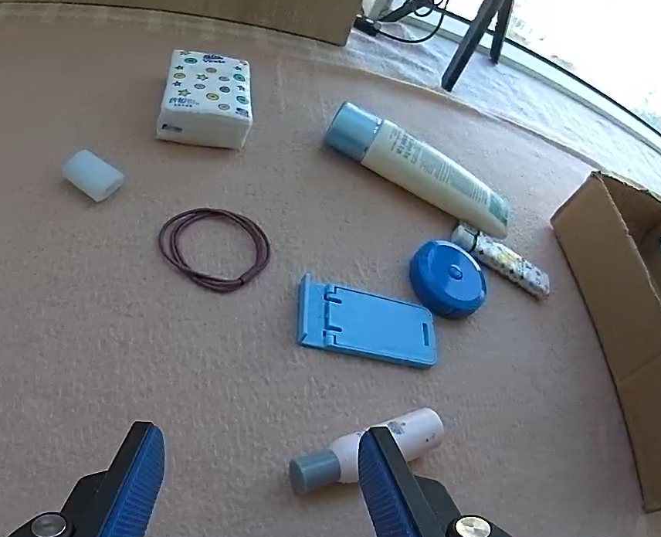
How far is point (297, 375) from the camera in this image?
0.215 m

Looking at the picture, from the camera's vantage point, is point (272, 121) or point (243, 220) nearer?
point (243, 220)

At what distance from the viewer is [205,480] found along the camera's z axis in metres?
0.172

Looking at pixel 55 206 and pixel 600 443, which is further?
pixel 600 443

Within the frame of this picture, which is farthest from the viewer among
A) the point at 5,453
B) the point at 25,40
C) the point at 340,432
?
the point at 25,40

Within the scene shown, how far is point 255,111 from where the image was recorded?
0.319 m

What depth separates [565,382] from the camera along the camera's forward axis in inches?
11.15

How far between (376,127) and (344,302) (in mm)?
131

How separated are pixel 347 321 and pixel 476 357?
8.4cm

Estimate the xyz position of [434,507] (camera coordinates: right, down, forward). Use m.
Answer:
(0.022, 0.046, 0.083)

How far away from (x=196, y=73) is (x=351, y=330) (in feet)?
0.610

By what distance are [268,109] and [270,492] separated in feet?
0.831

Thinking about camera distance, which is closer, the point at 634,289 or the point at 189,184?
the point at 189,184

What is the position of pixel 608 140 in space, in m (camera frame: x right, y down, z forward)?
(0.437, -0.204, 0.633)

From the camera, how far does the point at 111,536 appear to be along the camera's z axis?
0.071m

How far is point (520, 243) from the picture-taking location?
0.349 meters

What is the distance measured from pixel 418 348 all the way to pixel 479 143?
0.814 feet

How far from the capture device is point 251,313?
0.738ft

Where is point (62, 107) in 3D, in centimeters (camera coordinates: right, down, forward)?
(-16.8, -10.8, 25.9)

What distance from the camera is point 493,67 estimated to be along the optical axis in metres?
0.579

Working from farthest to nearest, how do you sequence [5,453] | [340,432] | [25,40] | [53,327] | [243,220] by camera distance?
1. [25,40]
2. [243,220]
3. [340,432]
4. [53,327]
5. [5,453]

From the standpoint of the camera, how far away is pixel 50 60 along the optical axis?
28.4 centimetres

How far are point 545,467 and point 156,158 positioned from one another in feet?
0.951
